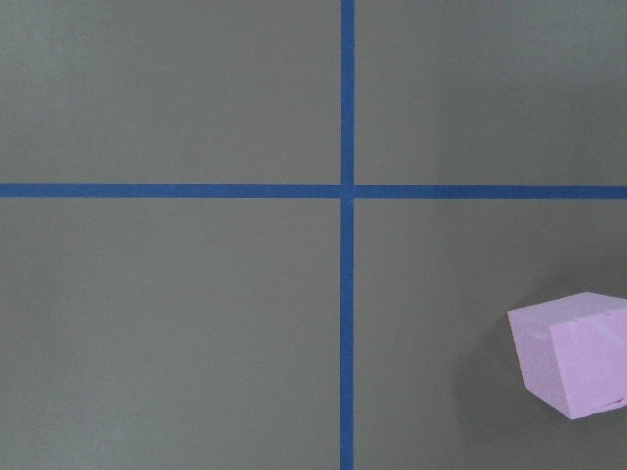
1. Please estimate how far the point at (242,169) lies from the pink-lilac block at (573,353).
roughly 0.250 meters
2. What's the depth of the pink-lilac block at (573,353) in this frame?
roughly 0.275 meters
3. What distance is the point at (82,336) from the camera at?
roughly 0.336 meters
4. is the camera less than 0.25 meters away from the point at (372,144)
True or false?
false
